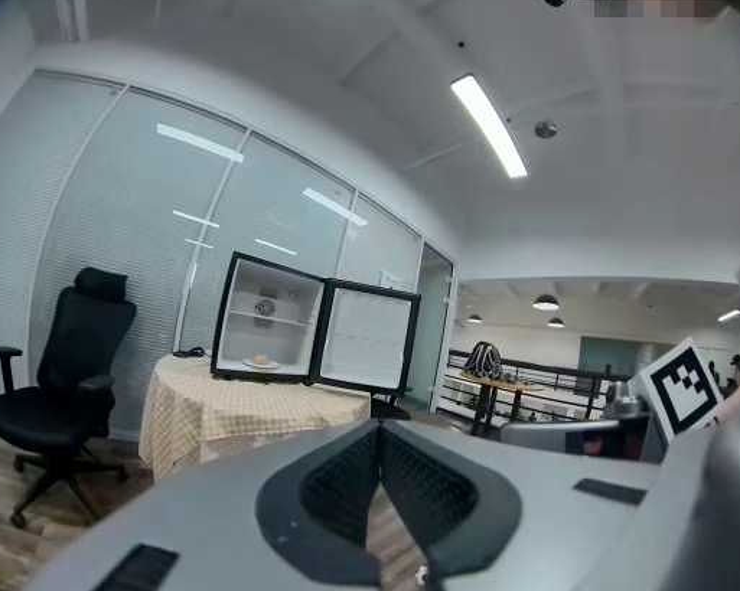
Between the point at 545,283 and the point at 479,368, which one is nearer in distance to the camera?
the point at 479,368

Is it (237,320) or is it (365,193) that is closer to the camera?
(237,320)

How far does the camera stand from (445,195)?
315.9cm

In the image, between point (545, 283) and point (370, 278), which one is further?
point (545, 283)

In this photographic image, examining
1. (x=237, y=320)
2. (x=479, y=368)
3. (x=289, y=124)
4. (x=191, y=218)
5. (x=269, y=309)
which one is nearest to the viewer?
(x=237, y=320)

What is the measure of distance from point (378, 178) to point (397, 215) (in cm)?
46.4

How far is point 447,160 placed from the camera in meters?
2.788

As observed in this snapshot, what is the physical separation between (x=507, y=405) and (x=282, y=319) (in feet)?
9.769

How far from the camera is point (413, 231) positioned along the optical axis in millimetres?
2644

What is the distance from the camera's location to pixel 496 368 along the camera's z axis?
2.040 m

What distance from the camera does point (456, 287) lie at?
3.304 m

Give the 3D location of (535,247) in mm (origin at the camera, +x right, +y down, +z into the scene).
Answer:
(2299, -718, 2600)

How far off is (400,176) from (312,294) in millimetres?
2183

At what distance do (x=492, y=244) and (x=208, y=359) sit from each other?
11.988 feet

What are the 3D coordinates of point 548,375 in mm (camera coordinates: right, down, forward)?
(2816, 1202, 2699)

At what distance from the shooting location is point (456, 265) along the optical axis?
3353 millimetres

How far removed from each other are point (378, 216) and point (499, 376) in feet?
7.046

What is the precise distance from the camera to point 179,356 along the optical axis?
0.781 meters

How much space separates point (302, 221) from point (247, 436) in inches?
62.63

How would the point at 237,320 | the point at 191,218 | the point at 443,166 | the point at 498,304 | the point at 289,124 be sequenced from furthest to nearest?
1. the point at 498,304
2. the point at 443,166
3. the point at 289,124
4. the point at 191,218
5. the point at 237,320

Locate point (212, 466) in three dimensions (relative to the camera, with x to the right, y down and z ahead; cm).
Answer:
(-5.7, 5.9, 5.4)

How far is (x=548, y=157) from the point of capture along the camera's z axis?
215.0 cm

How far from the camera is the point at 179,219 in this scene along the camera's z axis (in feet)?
3.664
